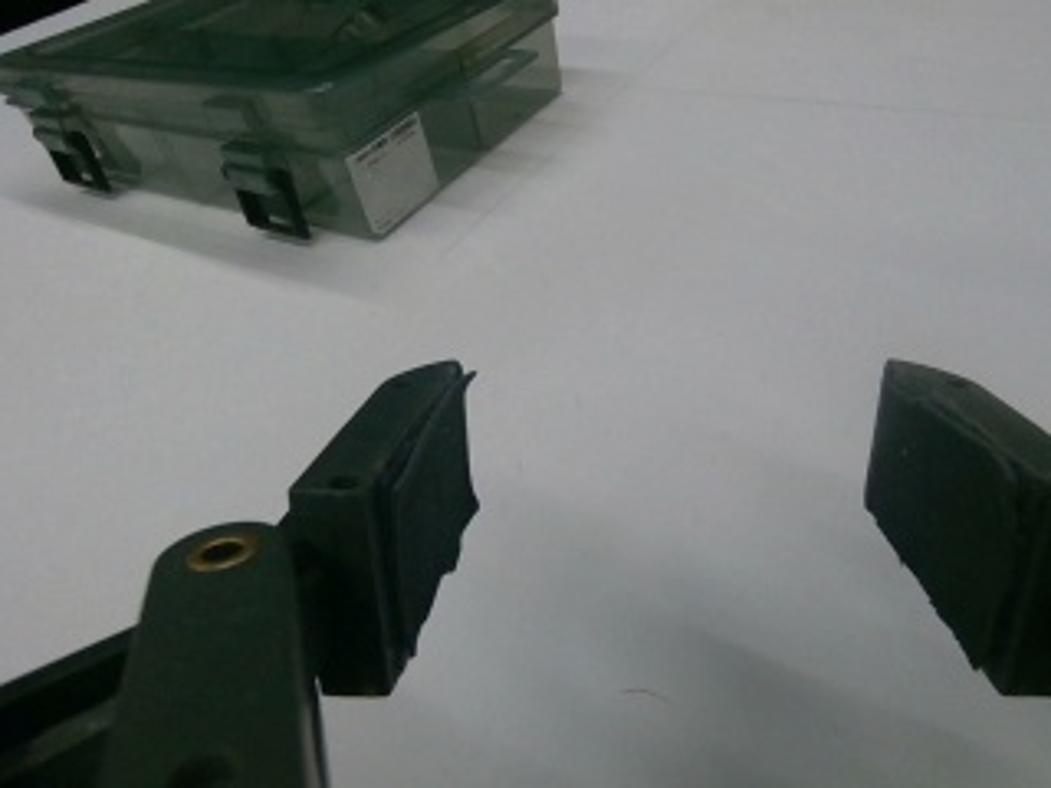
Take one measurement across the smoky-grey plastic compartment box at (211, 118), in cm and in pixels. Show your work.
True span ≈ 19.2 cm
Endpoints: (31, 118), (523, 118)
Apparent span = 523 - 31 = 492 px
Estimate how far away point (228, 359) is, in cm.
20.7
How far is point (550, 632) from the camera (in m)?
0.136
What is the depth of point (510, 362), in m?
0.192
